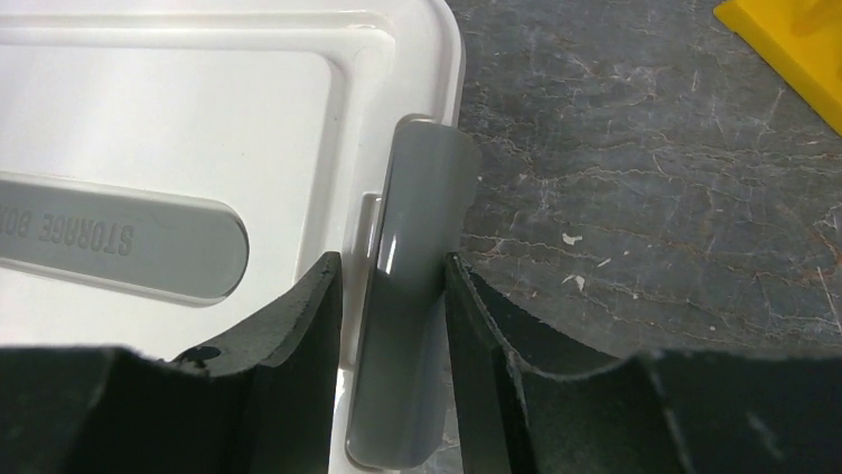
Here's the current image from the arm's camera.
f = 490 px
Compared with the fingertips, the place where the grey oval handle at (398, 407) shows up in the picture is lower.
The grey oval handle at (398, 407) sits 0.042 metres from the gripper's fingertips.
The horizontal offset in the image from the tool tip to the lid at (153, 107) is 0.096 metres left.
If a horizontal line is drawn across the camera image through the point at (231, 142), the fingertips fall below it.
